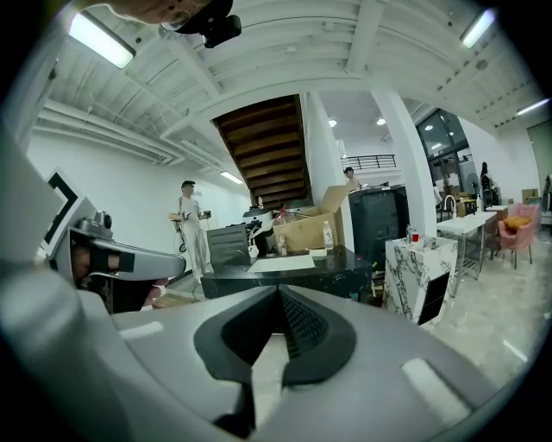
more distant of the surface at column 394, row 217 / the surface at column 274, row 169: The surface at column 274, row 169.
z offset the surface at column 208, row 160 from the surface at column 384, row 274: 1.43 metres.
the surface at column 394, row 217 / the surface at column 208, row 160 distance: 3.38 metres.
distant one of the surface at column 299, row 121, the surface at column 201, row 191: The surface at column 201, row 191.
